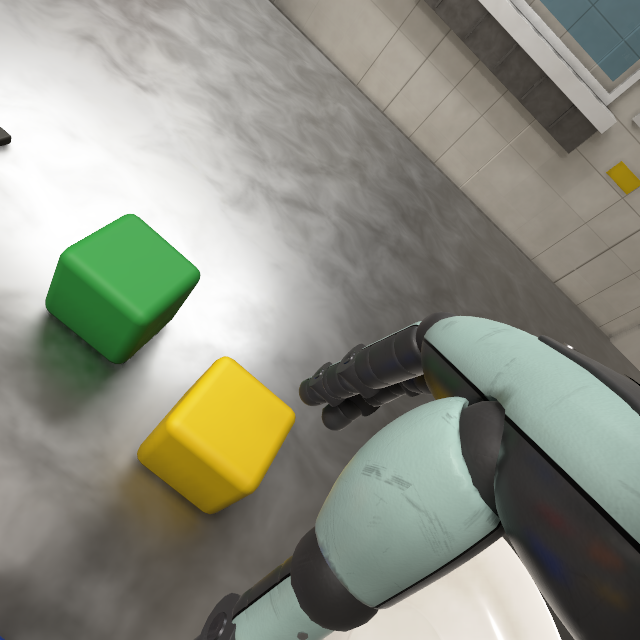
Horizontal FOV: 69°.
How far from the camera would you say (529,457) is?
64 mm

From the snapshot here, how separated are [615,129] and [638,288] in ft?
3.676

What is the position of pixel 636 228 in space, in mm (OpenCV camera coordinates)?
(2056, -594, 2999)

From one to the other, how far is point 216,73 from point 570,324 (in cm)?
72.7

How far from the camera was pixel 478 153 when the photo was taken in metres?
3.096

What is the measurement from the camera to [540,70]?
8.588ft

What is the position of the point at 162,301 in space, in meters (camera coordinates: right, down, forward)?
(-0.098, -0.011, 0.287)

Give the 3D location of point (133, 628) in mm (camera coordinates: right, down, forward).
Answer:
(-100, 166, 248)

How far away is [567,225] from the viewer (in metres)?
3.145

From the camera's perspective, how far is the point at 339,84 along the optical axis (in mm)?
802

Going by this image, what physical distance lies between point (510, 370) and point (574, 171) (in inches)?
134.47

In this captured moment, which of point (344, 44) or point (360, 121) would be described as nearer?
point (360, 121)

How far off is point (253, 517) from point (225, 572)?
0.127 ft

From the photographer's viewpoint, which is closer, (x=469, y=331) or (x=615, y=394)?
(x=615, y=394)

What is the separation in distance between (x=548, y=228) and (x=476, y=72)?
114.3 cm

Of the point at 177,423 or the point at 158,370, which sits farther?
the point at 158,370

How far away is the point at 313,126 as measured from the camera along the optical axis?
0.666m

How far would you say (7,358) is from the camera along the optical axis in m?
0.280

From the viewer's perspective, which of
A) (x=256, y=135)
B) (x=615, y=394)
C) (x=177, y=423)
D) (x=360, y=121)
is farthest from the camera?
(x=360, y=121)

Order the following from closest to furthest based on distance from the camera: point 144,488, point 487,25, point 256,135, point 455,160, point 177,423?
1. point 177,423
2. point 144,488
3. point 256,135
4. point 487,25
5. point 455,160

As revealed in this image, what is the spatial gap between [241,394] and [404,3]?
3.214m

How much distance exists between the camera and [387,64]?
9.833 ft

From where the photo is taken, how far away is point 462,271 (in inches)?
27.75
